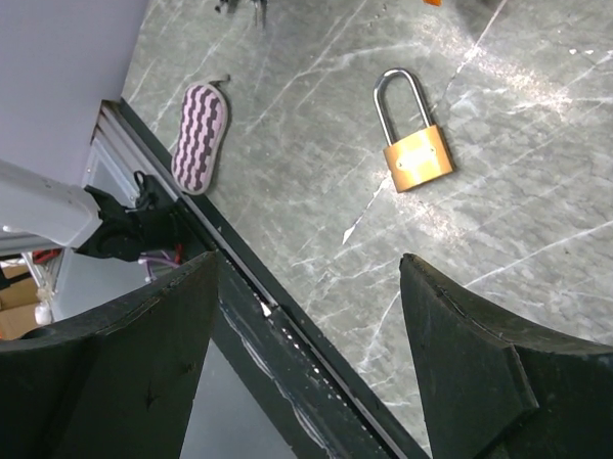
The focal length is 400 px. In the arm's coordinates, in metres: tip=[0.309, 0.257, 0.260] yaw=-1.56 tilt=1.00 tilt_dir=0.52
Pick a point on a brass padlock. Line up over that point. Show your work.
Brass padlock: at (419, 157)
Where the gripper would land: (491, 221)
Gap right in the picture ≈ -0.059 m
Gap up in the picture ≈ 0.056 m
Picture right, in the arm's axes = (cos(yaw), sin(yaw)) = (cos(-1.56), sin(-1.56)) = (0.011, -1.000)
Picture up, in the arm's axes = (-sin(yaw), cos(yaw)) = (1.000, 0.011)
Move = gap right × picture right + gap up × picture up = -0.059 × (0.011, -1.000) + 0.056 × (1.000, 0.011) = (0.055, 0.060) m
Target = tip + move = (0.309, 0.257) + (0.055, 0.060) = (0.364, 0.317) m
Length of the move = √(0.055² + 0.060²) = 0.081 m
Lined up already (within 0.02 m)? 0.081 ≥ 0.02, so no
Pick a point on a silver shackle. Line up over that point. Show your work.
Silver shackle: at (380, 88)
Where the gripper would land: (491, 221)
Gap right in the picture ≈ -0.104 m
Gap up in the picture ≈ 0.126 m
Picture right, in the arm's axes = (cos(yaw), sin(yaw)) = (cos(-1.56), sin(-1.56)) = (0.011, -1.000)
Picture up, in the arm's axes = (-sin(yaw), cos(yaw)) = (1.000, 0.011)
Move = gap right × picture right + gap up × picture up = -0.104 × (0.011, -1.000) + 0.126 × (1.000, 0.011) = (0.125, 0.105) m
Target = tip + move = (0.309, 0.257) + (0.125, 0.105) = (0.434, 0.362) m
Length of the move = √(0.125² + 0.105²) = 0.163 m
Lined up already (within 0.02 m)? 0.163 ≥ 0.02, so no
